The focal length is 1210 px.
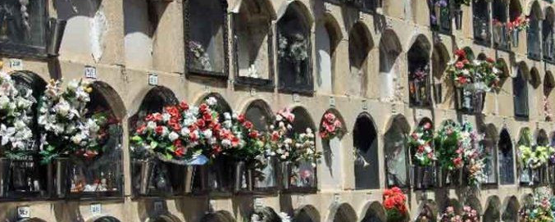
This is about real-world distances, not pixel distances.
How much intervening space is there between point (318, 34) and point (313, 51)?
1.67ft

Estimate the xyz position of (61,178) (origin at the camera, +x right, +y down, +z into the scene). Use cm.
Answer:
(-174, 54, 985)

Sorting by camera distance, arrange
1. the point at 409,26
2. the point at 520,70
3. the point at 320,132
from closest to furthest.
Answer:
the point at 320,132
the point at 409,26
the point at 520,70

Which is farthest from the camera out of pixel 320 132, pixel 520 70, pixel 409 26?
pixel 520 70

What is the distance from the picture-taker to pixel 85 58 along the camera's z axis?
10.5 m

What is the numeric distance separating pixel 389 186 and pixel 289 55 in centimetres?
308

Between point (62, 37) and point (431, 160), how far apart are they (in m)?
7.45

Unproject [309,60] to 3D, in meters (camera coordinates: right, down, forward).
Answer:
(0.37, -0.58, 13.84)

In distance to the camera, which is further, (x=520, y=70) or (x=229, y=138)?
(x=520, y=70)

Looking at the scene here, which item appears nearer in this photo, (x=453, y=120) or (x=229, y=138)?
(x=229, y=138)

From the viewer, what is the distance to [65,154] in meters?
9.77

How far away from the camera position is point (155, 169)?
11.2m

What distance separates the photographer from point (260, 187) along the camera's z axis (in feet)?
42.2

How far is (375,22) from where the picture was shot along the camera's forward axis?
1562 cm

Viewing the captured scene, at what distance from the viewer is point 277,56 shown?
13256mm

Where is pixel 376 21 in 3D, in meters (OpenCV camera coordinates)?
(1.29, -1.16, 15.64)

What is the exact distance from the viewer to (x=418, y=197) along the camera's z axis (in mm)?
16488

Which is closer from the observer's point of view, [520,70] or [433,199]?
[433,199]

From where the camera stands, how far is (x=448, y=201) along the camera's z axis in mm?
17470

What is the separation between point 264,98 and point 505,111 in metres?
8.17

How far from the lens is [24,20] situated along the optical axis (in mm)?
9753

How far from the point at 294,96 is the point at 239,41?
1002mm

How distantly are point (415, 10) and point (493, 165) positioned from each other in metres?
3.66
